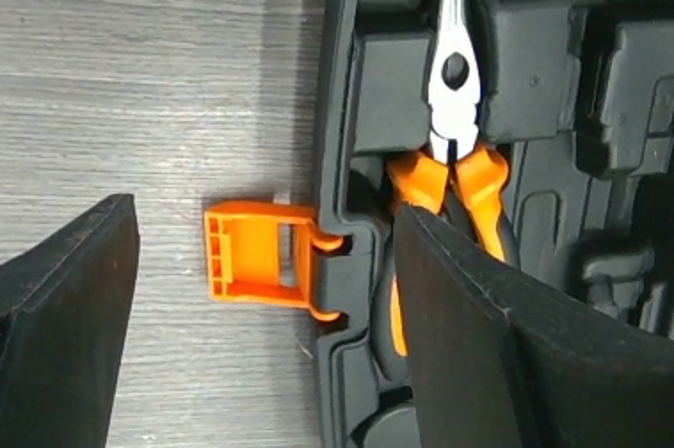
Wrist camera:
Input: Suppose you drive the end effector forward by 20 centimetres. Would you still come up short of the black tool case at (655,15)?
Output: No
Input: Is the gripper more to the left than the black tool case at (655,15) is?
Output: Yes
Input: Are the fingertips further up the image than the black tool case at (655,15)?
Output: No
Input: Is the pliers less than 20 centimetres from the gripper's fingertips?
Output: Yes
